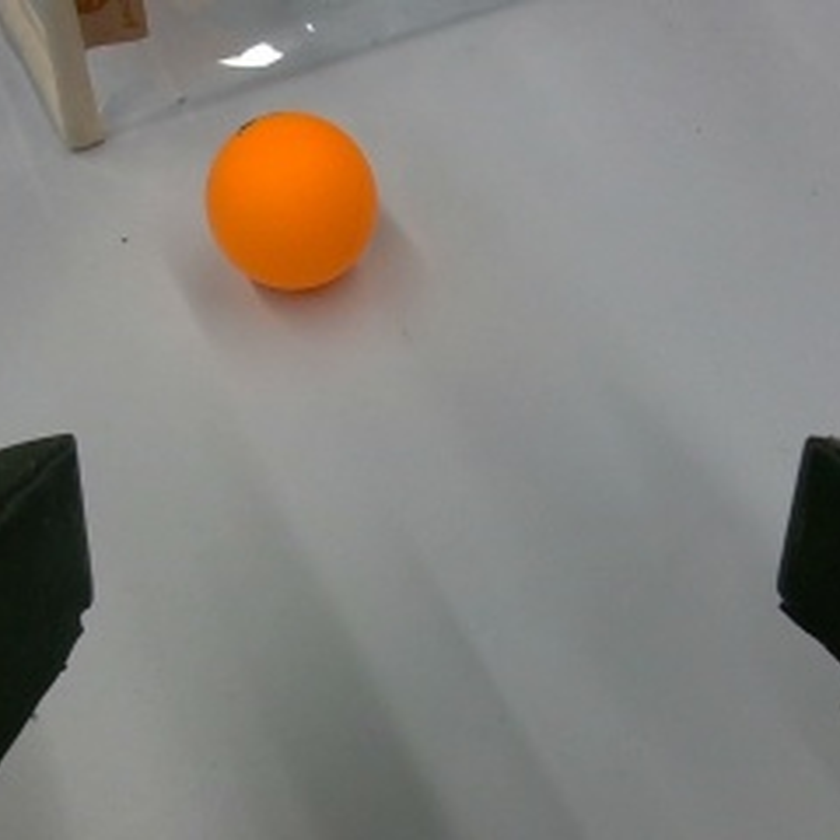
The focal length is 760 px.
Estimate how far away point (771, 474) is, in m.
0.170
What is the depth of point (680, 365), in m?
0.183
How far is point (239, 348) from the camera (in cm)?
18.4
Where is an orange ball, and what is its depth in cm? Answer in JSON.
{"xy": [292, 183], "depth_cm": 16.2}
